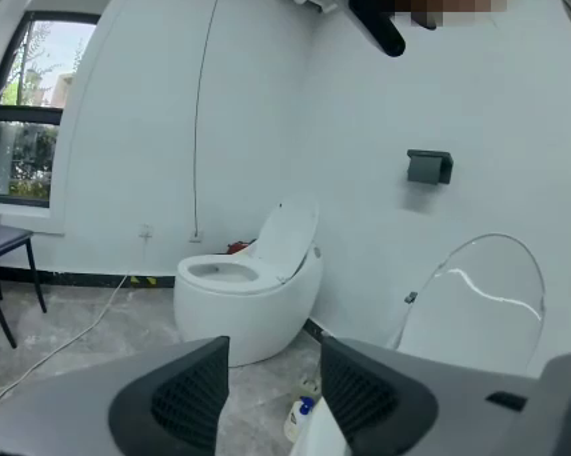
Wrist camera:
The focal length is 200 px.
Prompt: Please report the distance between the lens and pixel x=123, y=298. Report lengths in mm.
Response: approximately 960 mm

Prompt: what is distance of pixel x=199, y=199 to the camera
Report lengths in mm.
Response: approximately 1281 mm

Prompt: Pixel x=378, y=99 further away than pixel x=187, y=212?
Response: nope

